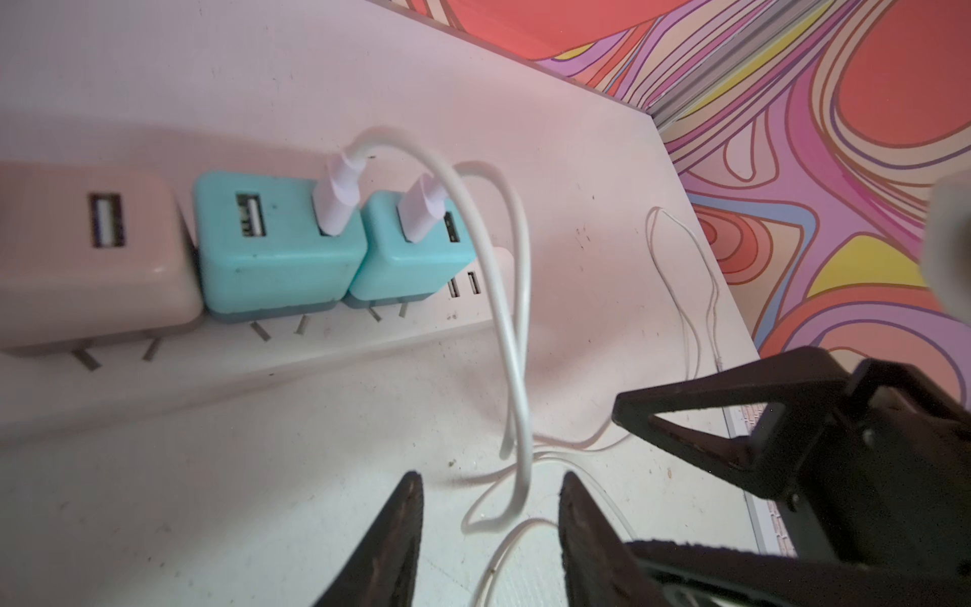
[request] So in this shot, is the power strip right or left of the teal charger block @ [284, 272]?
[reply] left
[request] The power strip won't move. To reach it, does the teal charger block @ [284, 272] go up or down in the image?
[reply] down
